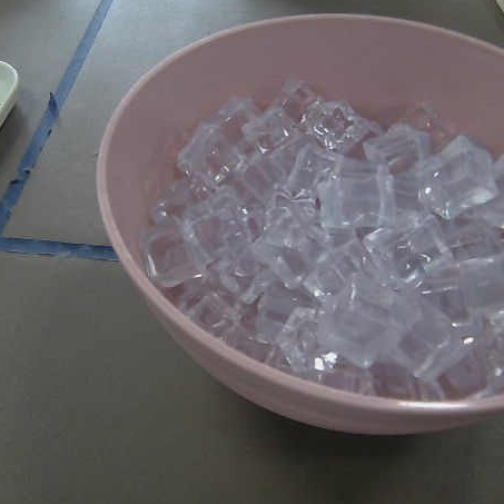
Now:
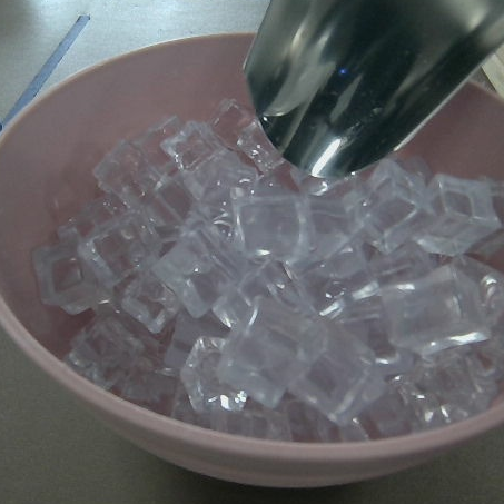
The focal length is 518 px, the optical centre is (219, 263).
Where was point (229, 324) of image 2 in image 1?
[318, 296]
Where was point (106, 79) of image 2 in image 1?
[186, 66]
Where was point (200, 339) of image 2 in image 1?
[298, 310]
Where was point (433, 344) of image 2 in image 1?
[503, 311]
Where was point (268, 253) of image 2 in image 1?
[350, 231]
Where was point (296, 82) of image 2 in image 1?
moved
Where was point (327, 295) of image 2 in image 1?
[408, 266]
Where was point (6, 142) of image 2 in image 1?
[113, 135]
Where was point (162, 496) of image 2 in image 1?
[254, 443]
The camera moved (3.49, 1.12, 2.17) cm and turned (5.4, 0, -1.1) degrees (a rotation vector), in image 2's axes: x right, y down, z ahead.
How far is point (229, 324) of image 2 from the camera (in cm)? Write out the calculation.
In image 1: (318, 296)
Lens distortion: small
With the camera's turn undone = (318, 296) rotated by (-5.4, 0, 1.1) degrees = (318, 347)
Parallax in x = 318 - 229 = 89 px
Pixels from centre = 318 - 219 = 99 px
Depth = (focal length * move right - pixels from centre * move ahead) / parallax = (518 * 3.49 - 99 * 2.17) / 89 = (1807.82 - 214.83) / 89 = 1592.99 / 89 = 17.9 cm
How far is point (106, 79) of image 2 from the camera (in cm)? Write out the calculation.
In image 1: (186, 66)
Lens distortion: small
With the camera's turn undone = (186, 66) rotated by (-5.4, 0, 1.1) degrees = (190, 120)
Parallax in x = 190 - 106 = 84 px
Pixels from centre = 190 - 219 = -29 px
Depth = (focal length * move right - pixels from centre * move ahead) / parallax = (518 * 3.49 - (-29) * 2.17) / 84 = (1807.82 - (-62.93)) / 84 = 1870.75 / 84 = 22.3 cm
